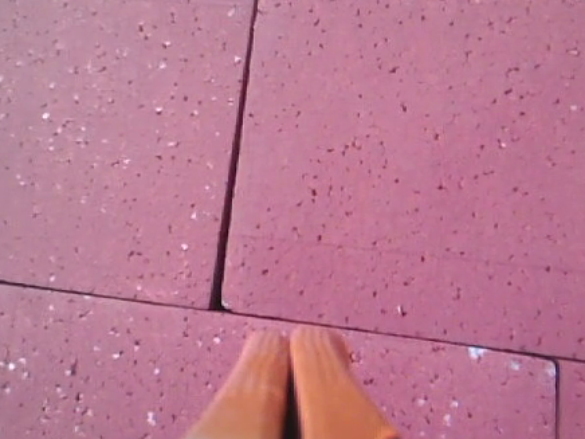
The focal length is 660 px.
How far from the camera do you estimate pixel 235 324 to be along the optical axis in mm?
226

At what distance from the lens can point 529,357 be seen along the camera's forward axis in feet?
0.692

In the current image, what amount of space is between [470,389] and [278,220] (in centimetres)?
8.3

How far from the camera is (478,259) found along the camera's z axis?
0.714ft

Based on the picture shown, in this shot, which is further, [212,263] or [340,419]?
[212,263]

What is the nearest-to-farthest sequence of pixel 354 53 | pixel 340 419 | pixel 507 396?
pixel 340 419, pixel 507 396, pixel 354 53

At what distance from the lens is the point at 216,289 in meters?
0.230

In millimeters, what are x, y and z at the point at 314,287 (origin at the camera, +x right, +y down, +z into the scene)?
(8, 23, 225)

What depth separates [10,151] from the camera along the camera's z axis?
0.248 metres

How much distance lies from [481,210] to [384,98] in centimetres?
5.0

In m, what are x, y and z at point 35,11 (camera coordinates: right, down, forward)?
(-0.098, -0.079, 0.252)

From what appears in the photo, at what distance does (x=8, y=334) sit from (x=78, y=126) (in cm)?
7.9

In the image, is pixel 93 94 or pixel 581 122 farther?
pixel 93 94

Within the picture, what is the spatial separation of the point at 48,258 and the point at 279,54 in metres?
0.111

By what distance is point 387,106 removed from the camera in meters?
0.227

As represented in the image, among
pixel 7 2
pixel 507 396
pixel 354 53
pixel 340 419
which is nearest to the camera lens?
pixel 340 419

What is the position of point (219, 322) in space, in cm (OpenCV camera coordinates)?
(-2.5, 3.5, 22.7)

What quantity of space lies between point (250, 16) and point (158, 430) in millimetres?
148

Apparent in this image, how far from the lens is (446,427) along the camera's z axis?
213 mm

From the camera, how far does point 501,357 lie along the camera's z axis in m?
0.212

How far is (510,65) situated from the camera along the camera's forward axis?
0.730 feet

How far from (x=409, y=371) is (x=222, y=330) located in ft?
0.210

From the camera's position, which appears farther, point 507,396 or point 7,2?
point 7,2
